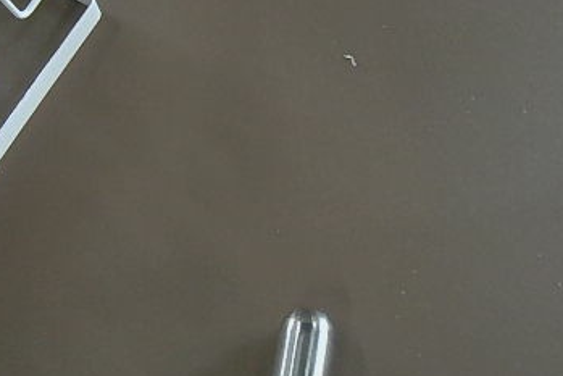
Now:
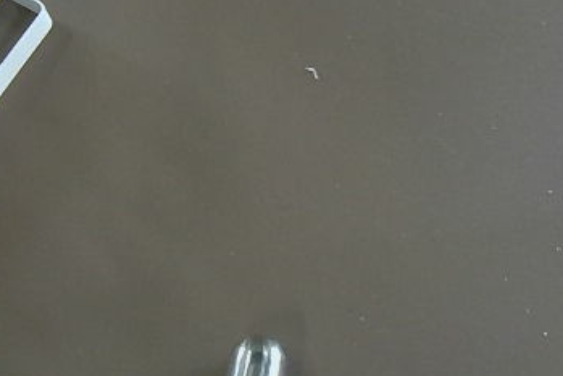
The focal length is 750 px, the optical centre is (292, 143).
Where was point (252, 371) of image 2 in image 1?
[302, 340]
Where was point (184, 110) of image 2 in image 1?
[229, 96]
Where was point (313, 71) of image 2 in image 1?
[351, 59]
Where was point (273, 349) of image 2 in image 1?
[321, 320]
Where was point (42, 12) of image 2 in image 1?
[92, 3]
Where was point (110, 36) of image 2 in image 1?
[157, 26]
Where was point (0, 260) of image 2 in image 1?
[59, 239]
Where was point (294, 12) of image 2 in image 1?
[332, 2]
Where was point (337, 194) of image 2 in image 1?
[377, 175]
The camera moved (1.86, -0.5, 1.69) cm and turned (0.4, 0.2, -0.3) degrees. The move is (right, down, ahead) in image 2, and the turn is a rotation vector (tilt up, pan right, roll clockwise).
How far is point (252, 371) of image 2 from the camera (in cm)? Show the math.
Match in image 1: (302, 340)
Lens distortion: small
With the camera's turn undone = (302, 340) rotated by (-0.4, -0.2, 0.3) degrees = (298, 346)
Disparity in x = 298 - 252 = 46 px
Pixels from centre = 298 - 292 = 6 px
Depth = (focal length · move right - pixels from centre · move ahead) / disparity = (750 · 1.86 - 6 · 1.69) / 46 = (1395 - 10.14) / 46 = 1384.86 / 46 = 30.1 cm
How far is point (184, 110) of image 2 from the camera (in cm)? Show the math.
Match in image 1: (229, 96)
Lens distortion: small
With the camera's turn undone = (229, 96) rotated by (-0.4, -0.2, 0.3) degrees = (227, 101)
Disparity in x = 227 - 184 = 43 px
Pixels from centre = 227 - 292 = -65 px
Depth = (focal length · move right - pixels from centre · move ahead) / disparity = (750 · 1.86 - (-65) · 1.69) / 43 = (1395 - (-109.85)) / 43 = 1504.85 / 43 = 35.0 cm
